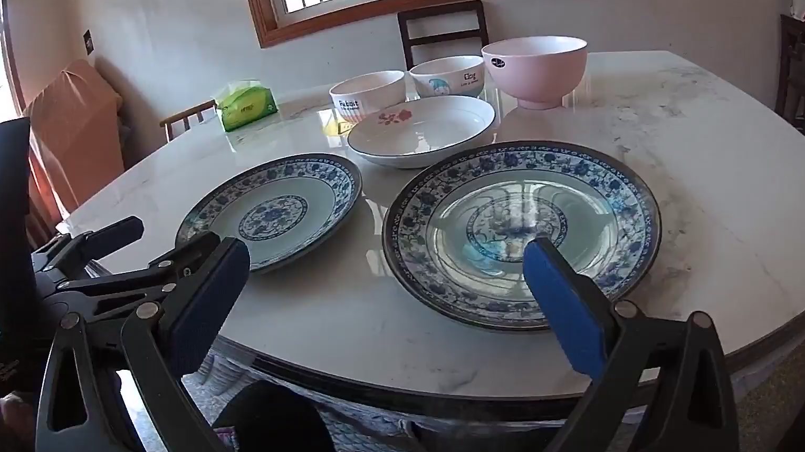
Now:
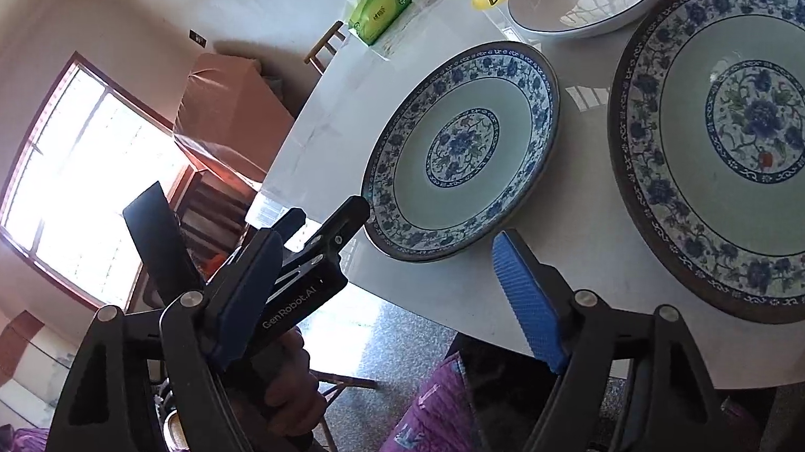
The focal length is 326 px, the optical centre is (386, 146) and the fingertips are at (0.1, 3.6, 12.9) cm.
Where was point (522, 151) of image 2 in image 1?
[318, 226]
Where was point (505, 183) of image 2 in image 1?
[298, 242]
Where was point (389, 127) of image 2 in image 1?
[220, 189]
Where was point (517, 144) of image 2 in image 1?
[316, 221]
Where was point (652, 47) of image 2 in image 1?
[440, 178]
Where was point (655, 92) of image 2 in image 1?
[432, 205]
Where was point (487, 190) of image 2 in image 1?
[283, 246]
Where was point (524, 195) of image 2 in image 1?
[307, 248]
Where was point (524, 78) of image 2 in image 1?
[338, 182]
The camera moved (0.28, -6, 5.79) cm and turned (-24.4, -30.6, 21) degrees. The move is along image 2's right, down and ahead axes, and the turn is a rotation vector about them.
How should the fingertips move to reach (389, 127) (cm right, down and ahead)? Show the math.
Match in image 1: (220, 189)
Lens distortion: too large to triangulate
Estimated depth ≈ 33.5 cm
Right of the camera = (x − centre x) × depth / focal length = (389 − 386) × 33.5 / 326 = 0.3 cm
Down from the camera = (y − centre y) × depth / focal length = (127 − 146) × 33.5 / 326 = -2.0 cm
From the fingertips = (right, down, depth) − fingertips = (0.3, -2.0, 33.5) − (0.1, 3.6, 12.9) = (0.2, -5.6, 20.6) cm
Between the fingers? no
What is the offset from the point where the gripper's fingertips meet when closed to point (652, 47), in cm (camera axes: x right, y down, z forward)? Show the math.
Match in image 1: (440, 178)
Lens distortion: too large to triangulate
Estimated depth ≈ 13.9 cm
Right of the camera ≈ 15.9 cm
Down from the camera ≈ -6.0 cm
From the fingertips = (right, down, depth) − fingertips = (15.9, -6.0, 13.9) − (0.1, 3.6, 12.9) = (15.8, -9.6, 1.0) cm
Between the fingers? no
